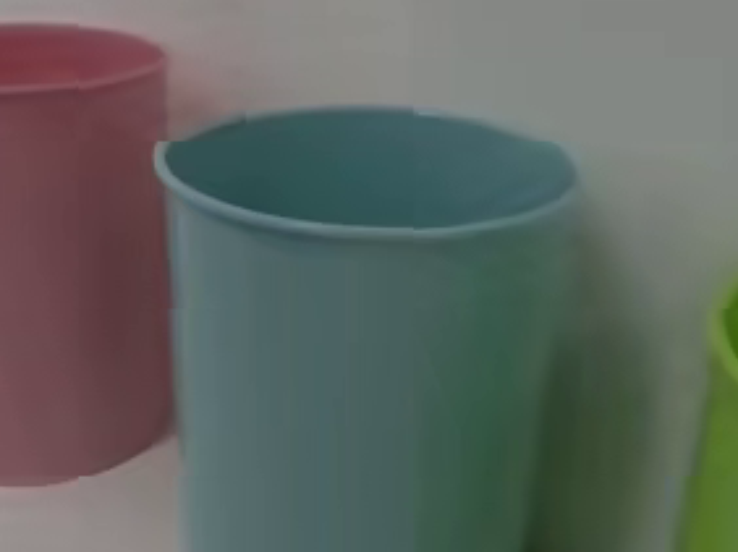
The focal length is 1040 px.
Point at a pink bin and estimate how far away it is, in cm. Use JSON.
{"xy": [24, 236], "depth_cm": 51.3}
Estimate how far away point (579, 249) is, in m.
0.46
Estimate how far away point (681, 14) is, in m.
0.40
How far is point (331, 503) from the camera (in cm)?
37.3
